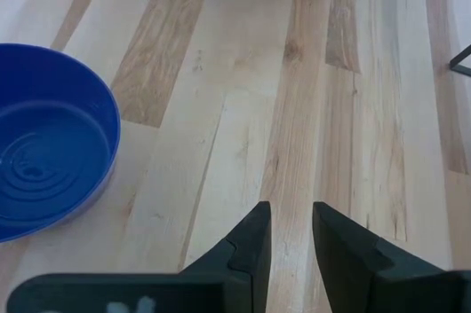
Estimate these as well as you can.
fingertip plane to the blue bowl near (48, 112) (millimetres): 106
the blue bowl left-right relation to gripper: left
